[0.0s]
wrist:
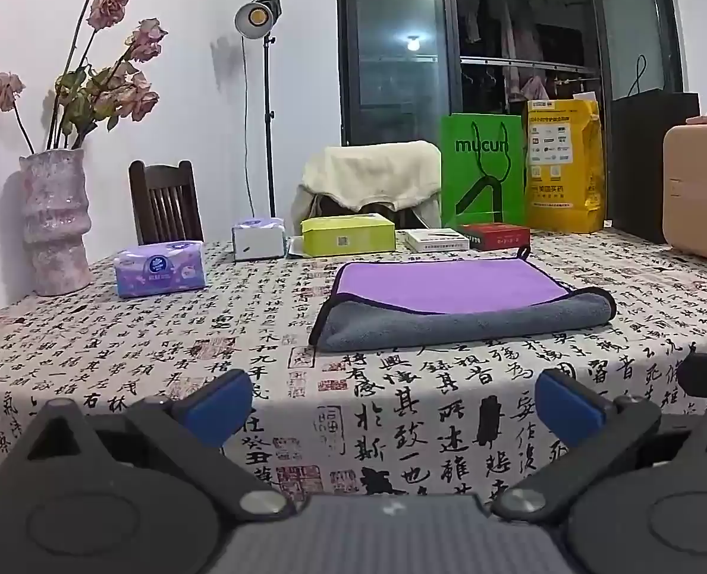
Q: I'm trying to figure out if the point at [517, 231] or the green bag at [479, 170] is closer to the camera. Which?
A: The point at [517, 231].
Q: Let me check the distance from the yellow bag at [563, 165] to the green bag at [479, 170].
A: Around 199 mm.
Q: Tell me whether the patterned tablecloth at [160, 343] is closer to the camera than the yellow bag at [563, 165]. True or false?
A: True.
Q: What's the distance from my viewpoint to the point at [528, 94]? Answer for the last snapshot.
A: Around 2961 mm.
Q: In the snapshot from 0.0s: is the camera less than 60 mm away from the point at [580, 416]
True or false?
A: False.
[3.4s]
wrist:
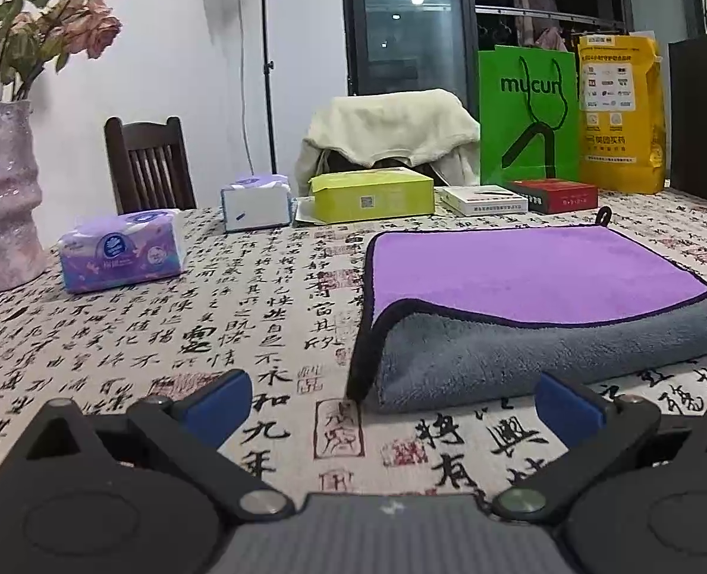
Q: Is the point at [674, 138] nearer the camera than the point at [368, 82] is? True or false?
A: True.
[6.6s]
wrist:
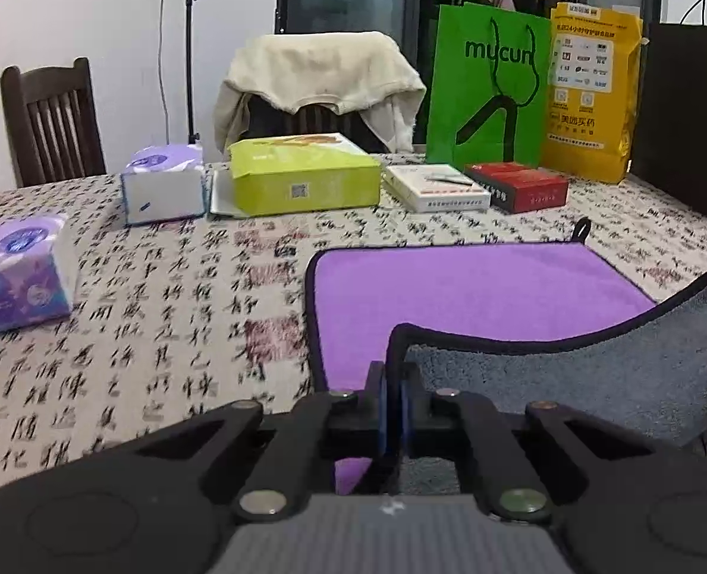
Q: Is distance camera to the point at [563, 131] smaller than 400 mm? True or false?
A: False.
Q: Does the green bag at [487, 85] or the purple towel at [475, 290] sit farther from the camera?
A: The green bag.
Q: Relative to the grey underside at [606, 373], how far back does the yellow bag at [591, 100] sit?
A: Around 443 mm.
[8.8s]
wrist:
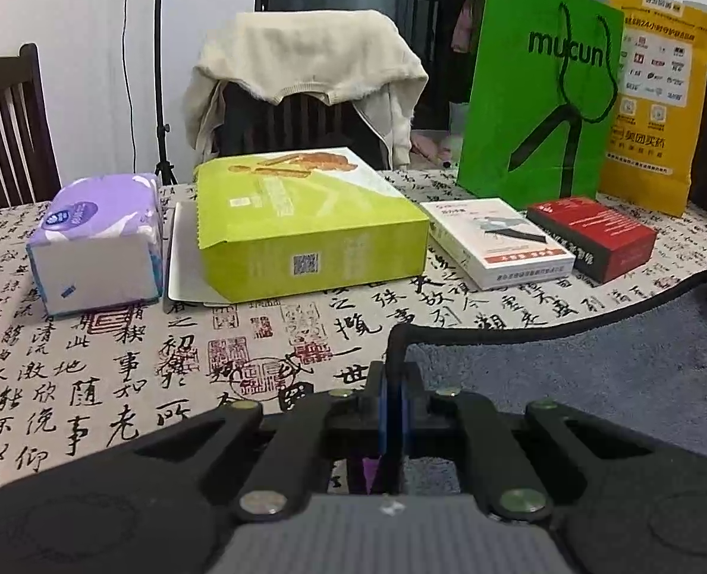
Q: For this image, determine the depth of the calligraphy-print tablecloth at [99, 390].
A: Around 233 mm.
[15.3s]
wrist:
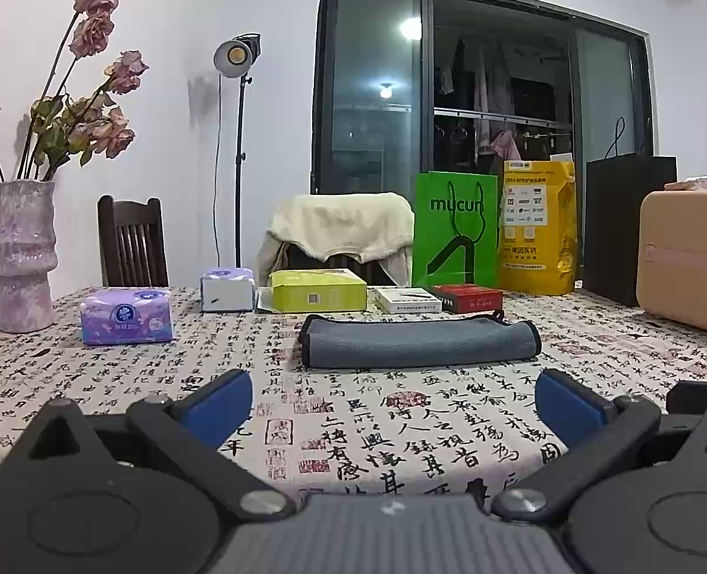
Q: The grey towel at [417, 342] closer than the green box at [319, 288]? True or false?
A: True.
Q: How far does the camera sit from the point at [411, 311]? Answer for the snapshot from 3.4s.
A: Around 229 mm.
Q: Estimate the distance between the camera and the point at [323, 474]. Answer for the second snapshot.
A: Around 174 mm.
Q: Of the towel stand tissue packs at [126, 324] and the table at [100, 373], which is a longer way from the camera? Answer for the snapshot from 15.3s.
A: The towel stand tissue packs.
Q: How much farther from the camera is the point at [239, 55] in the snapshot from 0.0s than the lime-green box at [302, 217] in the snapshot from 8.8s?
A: 1647 mm.
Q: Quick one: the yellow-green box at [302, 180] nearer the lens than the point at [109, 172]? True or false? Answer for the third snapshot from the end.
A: True.
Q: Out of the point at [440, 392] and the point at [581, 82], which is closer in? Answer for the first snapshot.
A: The point at [440, 392].
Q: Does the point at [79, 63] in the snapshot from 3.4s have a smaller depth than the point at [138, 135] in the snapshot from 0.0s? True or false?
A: True.
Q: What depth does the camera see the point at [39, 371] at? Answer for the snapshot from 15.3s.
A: Around 434 mm.
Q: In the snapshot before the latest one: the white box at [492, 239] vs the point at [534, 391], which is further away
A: The white box at [492, 239].
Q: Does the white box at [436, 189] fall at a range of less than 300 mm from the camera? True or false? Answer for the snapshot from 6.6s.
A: False.
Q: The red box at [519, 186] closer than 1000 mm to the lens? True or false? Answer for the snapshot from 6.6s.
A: True.
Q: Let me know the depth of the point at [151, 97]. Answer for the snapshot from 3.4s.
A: Around 1140 mm.
